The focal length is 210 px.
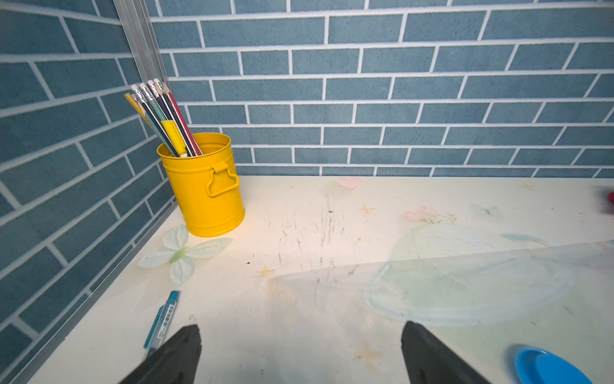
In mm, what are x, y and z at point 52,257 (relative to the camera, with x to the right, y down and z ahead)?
(-305, 69, 260)

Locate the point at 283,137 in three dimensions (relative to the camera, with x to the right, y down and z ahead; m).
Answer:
(-0.045, -0.125, 0.482)

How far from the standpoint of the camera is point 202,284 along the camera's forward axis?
26.7 centimetres

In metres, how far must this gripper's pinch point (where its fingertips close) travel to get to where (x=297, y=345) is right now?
0.143

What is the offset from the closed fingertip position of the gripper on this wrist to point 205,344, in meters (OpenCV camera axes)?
(-0.097, 0.086, 0.117)

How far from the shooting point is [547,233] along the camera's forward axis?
33.0cm

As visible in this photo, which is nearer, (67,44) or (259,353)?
(259,353)

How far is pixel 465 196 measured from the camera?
1.370 feet

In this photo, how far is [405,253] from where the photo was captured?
30.2 centimetres

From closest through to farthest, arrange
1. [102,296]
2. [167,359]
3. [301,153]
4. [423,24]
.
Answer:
1. [167,359]
2. [102,296]
3. [423,24]
4. [301,153]

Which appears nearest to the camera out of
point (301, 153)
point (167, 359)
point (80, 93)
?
point (167, 359)

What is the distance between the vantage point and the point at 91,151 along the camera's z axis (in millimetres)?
306

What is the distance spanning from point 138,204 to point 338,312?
38.3cm

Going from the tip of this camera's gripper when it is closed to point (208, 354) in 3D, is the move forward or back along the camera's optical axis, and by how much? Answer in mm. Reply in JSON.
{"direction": "forward", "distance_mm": 110}

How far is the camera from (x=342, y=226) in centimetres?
34.9

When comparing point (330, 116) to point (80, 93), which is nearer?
point (80, 93)

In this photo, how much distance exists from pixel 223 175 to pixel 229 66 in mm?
237

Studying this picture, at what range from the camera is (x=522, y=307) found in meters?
0.237

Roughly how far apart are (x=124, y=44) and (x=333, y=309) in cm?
49.1

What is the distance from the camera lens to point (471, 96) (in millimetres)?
417

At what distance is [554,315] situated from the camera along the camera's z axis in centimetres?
22.8

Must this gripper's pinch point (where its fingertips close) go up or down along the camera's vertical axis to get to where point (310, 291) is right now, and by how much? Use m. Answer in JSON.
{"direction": "down", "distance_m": 0.055}

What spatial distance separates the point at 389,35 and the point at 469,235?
0.341m

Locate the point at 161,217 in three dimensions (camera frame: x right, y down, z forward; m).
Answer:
(-0.280, 0.038, 0.424)

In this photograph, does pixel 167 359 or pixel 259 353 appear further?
pixel 259 353

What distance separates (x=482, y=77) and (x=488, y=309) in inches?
15.20

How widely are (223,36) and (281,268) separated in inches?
15.55
